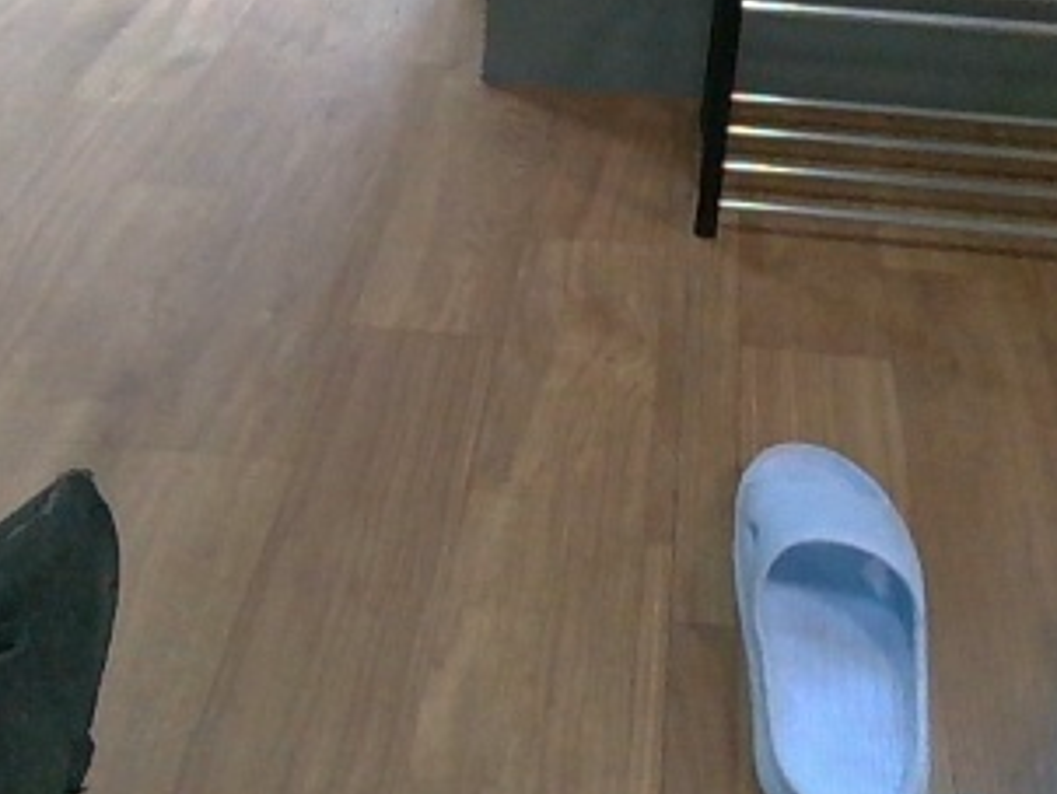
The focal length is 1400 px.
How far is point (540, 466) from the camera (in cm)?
83.3
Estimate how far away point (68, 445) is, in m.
0.85
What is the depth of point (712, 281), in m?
0.99
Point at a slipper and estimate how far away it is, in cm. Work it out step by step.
Pixel: (831, 592)
Opposite edges: (745, 650), (920, 643)
Apparent span = √((920 − 745)² + (650 − 643)²) = 175 px
Physical span ≈ 8.8 cm
Distance = focal length × physical span ÷ apparent span = 1400 × 8.8 ÷ 175 = 70.4 cm
